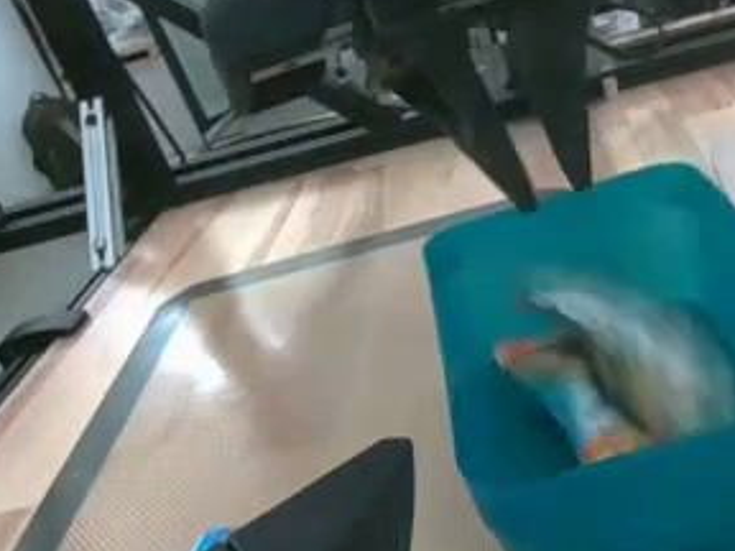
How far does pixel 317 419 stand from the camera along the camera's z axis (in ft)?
1.32

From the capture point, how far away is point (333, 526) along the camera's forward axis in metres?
0.08

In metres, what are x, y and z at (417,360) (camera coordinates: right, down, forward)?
(0.026, 0.043, 0.417)

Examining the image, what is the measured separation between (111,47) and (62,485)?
453mm

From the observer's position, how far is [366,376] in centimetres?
42.2

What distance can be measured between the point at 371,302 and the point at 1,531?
21.7cm

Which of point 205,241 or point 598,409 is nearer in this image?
point 598,409

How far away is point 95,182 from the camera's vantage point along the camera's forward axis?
74.1cm

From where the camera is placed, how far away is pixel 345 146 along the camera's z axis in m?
0.76

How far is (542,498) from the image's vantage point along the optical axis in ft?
0.69

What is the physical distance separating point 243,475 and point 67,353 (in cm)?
24.9

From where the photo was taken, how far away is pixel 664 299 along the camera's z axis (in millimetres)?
375

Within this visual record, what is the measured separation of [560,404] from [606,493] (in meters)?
0.09

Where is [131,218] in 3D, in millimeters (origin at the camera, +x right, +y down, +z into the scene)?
(-206, -49, 796)

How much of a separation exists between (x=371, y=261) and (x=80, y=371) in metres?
0.19

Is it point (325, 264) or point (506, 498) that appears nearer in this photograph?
point (506, 498)

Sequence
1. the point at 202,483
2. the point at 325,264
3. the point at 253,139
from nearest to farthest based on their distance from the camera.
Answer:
the point at 202,483 < the point at 325,264 < the point at 253,139

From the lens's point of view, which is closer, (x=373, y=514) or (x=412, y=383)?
(x=373, y=514)

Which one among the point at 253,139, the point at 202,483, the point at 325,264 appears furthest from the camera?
the point at 253,139

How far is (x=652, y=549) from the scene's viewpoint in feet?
0.73

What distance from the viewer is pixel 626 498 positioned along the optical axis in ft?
0.69

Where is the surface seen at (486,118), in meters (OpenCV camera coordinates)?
(0.043, -0.056, 0.297)

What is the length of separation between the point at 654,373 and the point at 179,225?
524mm
